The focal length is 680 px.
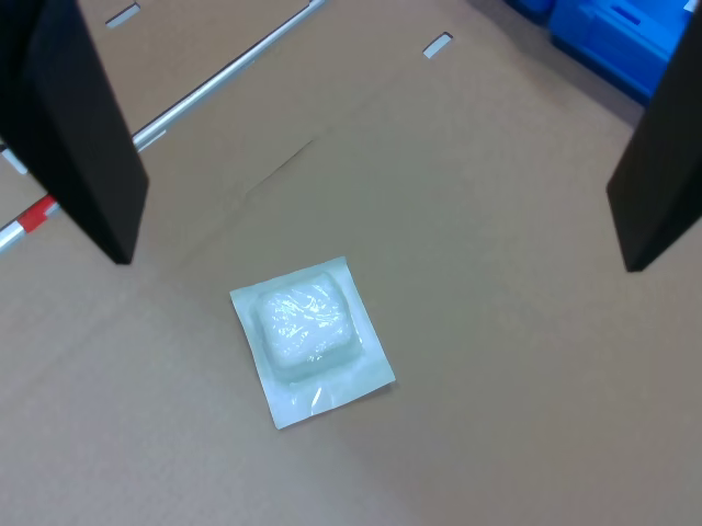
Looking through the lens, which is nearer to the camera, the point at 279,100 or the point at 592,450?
the point at 592,450

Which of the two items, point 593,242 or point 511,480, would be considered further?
point 593,242

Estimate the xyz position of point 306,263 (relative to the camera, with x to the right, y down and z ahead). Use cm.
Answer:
(-2.9, 0.1, 42.0)

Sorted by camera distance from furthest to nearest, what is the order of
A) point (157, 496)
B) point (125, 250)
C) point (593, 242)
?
point (593, 242) → point (157, 496) → point (125, 250)

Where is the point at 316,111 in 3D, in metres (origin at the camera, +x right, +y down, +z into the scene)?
(-0.026, -0.103, 0.461)

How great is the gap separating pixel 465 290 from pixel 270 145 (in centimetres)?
16.0

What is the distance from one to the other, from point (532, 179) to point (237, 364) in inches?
8.96

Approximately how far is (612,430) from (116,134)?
1.195 feet

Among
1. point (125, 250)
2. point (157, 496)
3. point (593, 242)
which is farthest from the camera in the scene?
point (593, 242)

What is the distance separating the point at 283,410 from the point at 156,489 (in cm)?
7.8

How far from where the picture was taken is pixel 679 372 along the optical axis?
411mm

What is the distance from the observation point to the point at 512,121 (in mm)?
471

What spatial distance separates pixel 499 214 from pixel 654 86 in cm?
13.5

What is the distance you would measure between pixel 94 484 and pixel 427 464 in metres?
0.179

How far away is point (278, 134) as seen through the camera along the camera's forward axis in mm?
452

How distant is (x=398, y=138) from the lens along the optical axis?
0.458m

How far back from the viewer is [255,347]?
0.395 metres

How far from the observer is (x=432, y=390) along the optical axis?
396mm

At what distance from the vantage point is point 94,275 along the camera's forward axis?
40.6cm

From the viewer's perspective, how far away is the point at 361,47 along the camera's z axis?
0.484 metres

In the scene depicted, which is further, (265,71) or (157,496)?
(265,71)

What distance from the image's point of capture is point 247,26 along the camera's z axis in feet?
1.583

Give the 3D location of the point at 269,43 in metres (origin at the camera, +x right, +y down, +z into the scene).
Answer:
(-0.060, -0.154, 0.479)
